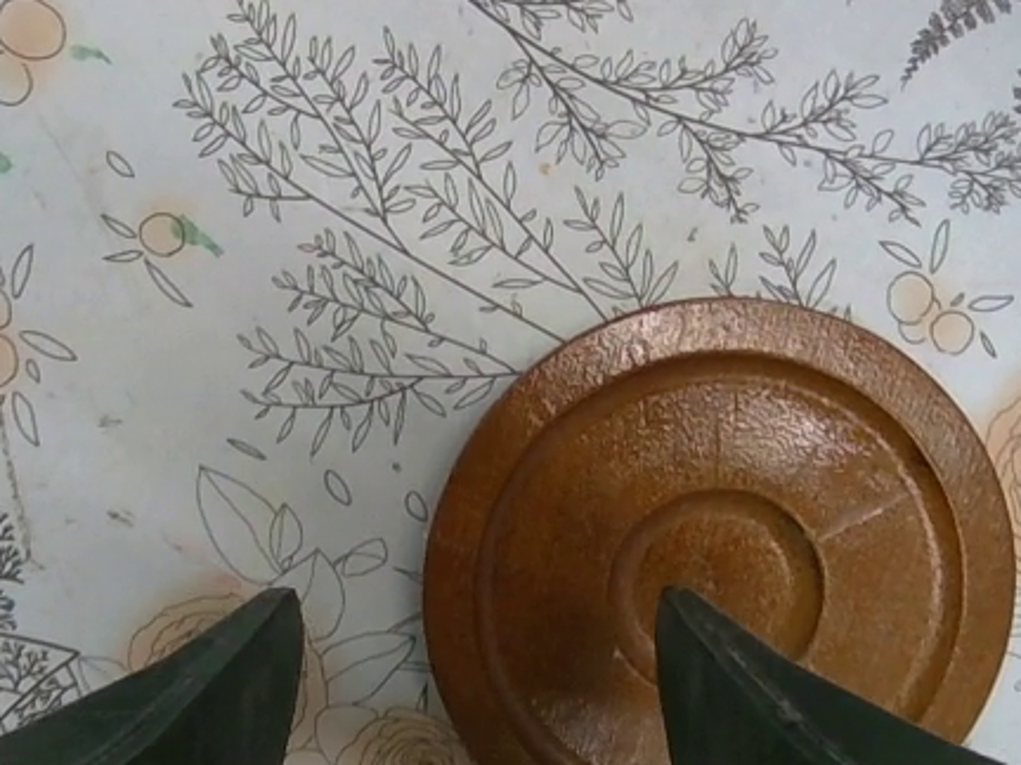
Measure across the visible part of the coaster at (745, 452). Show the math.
Actual size ≈ 10.8 cm
Edge pixels: (439, 694), (977, 439)
Size in pixels = sqrt((977 - 439)^2 + (694 - 439)^2) = 595 px
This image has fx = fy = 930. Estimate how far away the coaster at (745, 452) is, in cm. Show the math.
Depth = focal length * actual size / size in pixels = 930 * 10.8 / 595 = 16.9 cm
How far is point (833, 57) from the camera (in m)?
0.167
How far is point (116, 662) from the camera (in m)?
0.183
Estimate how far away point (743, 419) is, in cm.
16.9
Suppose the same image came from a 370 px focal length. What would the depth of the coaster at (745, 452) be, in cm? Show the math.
Depth = focal length * actual size / size in pixels = 370 * 10.8 / 595 = 6.7 cm
